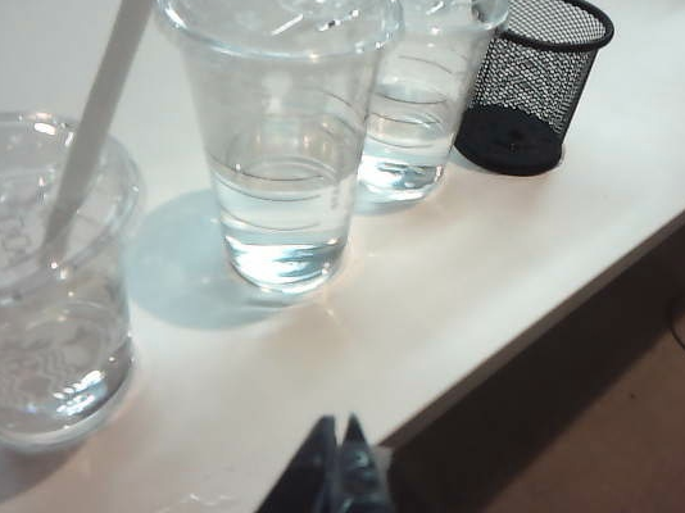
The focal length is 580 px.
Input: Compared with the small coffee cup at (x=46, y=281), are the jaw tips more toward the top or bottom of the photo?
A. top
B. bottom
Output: B
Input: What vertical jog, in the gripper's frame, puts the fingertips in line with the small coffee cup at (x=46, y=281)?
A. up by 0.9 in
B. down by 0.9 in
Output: B
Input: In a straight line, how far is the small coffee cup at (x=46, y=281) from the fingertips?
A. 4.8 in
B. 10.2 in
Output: A
